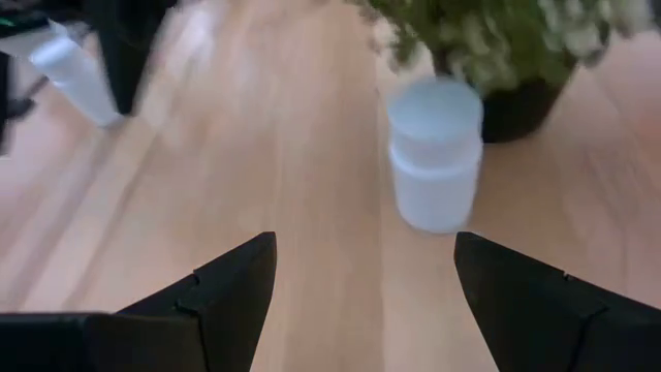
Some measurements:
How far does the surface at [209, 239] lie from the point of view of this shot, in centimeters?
21.3 cm.
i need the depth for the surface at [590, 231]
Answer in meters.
0.159 m from the camera.
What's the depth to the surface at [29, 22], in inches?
Roughly 21.8 in.
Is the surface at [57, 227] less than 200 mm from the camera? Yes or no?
no
